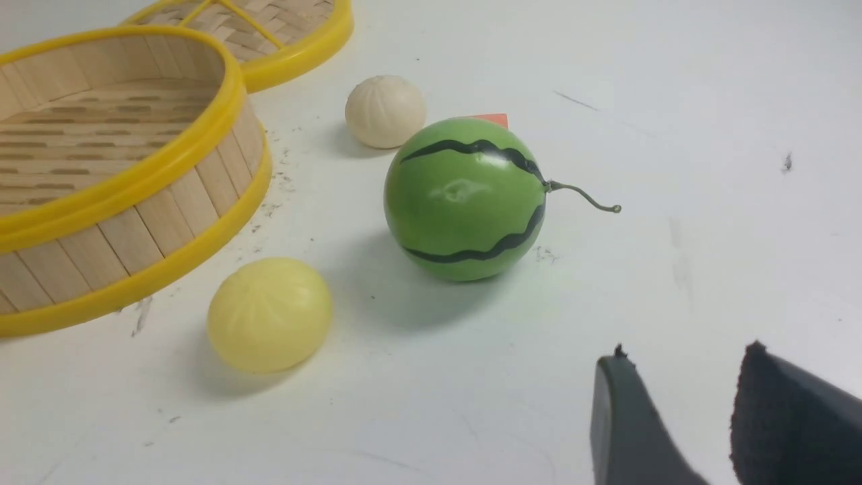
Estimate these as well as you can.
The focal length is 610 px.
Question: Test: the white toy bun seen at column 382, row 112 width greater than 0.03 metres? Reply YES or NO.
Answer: YES

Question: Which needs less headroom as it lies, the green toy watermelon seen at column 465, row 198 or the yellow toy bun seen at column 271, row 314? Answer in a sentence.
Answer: The one that's less tall is the yellow toy bun.

